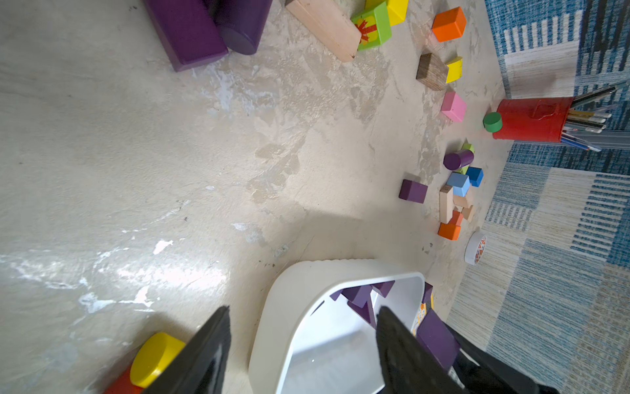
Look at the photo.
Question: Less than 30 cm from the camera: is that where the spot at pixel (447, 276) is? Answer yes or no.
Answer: No.

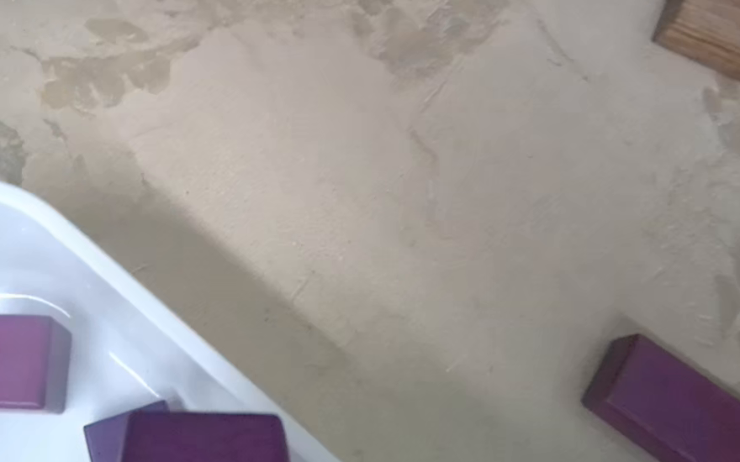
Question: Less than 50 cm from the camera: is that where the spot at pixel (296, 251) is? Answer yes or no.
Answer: Yes.

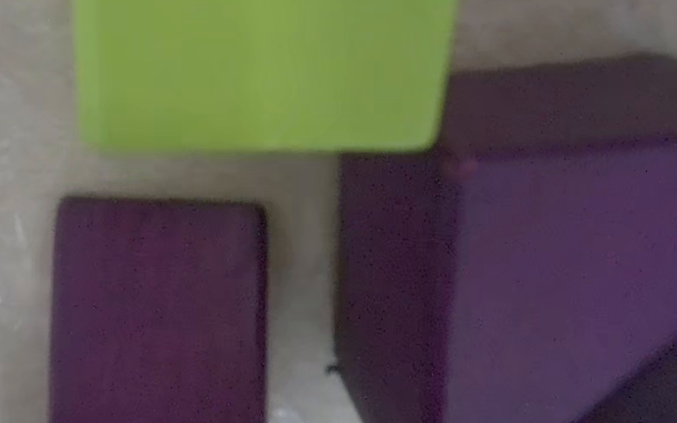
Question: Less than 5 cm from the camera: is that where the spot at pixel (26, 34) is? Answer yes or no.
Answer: No.

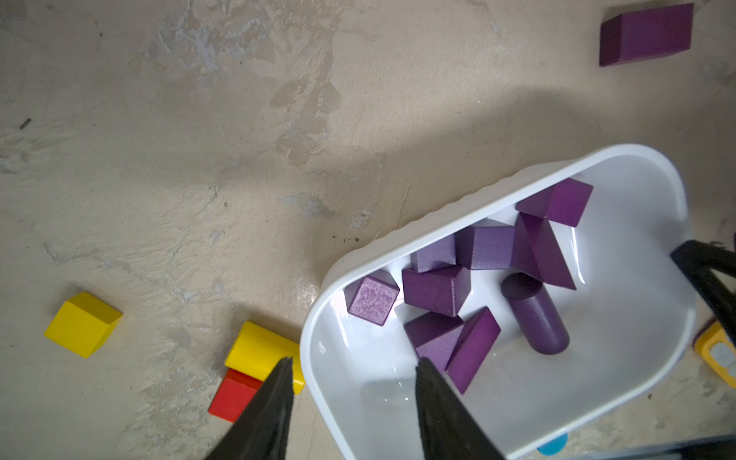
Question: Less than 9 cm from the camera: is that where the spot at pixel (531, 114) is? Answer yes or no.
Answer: No.

